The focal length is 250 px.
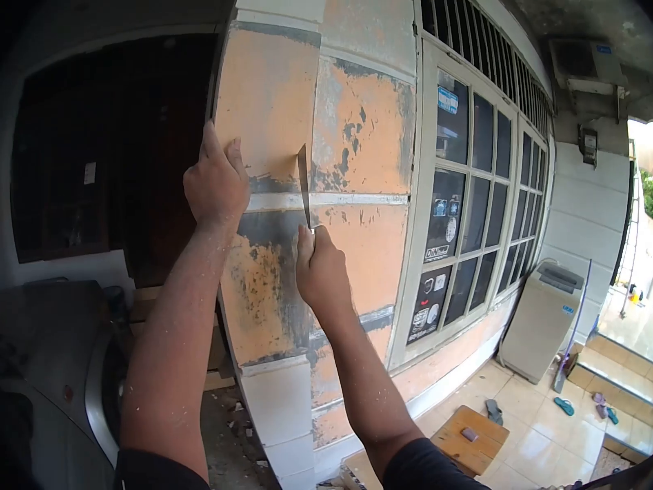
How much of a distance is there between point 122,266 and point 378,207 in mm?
2356

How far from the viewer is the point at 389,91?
1.647 ft

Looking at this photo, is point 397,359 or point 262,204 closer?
point 262,204

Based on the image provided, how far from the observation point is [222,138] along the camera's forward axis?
32.0cm

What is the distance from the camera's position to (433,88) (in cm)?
57.7

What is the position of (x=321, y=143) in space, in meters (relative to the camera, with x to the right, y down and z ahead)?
(-0.011, -0.202, 0.468)

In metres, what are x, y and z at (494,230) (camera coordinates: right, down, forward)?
(0.804, -0.070, 1.003)

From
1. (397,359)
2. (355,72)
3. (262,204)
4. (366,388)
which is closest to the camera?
(366,388)

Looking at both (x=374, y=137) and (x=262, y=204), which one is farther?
(x=374, y=137)

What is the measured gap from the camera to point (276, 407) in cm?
51.5

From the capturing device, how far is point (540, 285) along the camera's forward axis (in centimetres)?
126.9

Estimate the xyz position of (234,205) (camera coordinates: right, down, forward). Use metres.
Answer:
(-0.123, -0.052, 0.315)

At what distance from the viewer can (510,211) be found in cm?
102.6

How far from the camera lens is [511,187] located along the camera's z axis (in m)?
0.985

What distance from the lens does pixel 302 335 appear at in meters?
0.482

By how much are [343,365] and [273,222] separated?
9.61 inches

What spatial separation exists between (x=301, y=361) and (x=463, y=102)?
0.956 meters

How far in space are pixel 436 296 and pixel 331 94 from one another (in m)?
0.772

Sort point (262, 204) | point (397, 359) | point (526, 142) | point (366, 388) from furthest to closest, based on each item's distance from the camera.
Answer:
point (526, 142), point (397, 359), point (262, 204), point (366, 388)

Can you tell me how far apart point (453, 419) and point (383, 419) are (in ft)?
2.602

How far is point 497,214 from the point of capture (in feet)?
3.245

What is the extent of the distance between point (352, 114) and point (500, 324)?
1.882 m

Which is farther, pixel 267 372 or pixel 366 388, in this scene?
pixel 267 372
